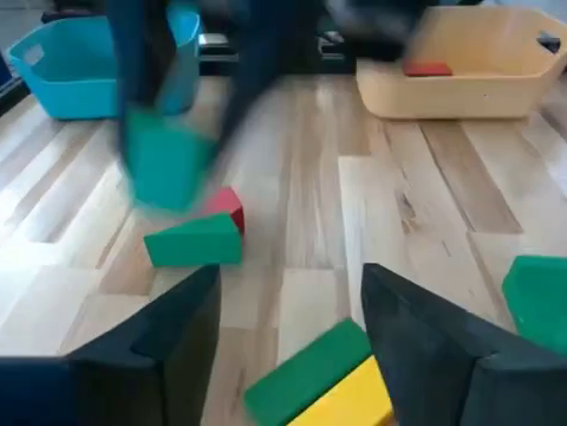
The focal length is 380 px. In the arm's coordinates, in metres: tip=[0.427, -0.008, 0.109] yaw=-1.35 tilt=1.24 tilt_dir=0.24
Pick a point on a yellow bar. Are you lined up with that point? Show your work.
Yellow bar: pixel (349, 399)
Going straight down, the gripper lands: below the image
Offset right in the image ~ 0.027 m
Offset up in the image ~ 0.015 m
Image right, in the arm's axes = (cos(yaw), sin(yaw)) = (cos(-1.35), sin(-1.35)) = (0.219, -0.976)
Image up, in the arm's axes = (-sin(yaw), cos(yaw)) = (0.976, 0.219)
Move = offset right * image right + offset up * image up = 0.027 * (0.219, -0.976) + 0.015 * (0.976, 0.219) = (0.021, -0.023) m
Target = tip + move = (0.427, -0.008) + (0.021, -0.023) = (0.448, -0.031) m
Distance to move = sqrt(0.021**2 + (-0.023)**2) = 0.031 m
Lined up (within 0.02 m)? 0.031 >= 0.02, so no
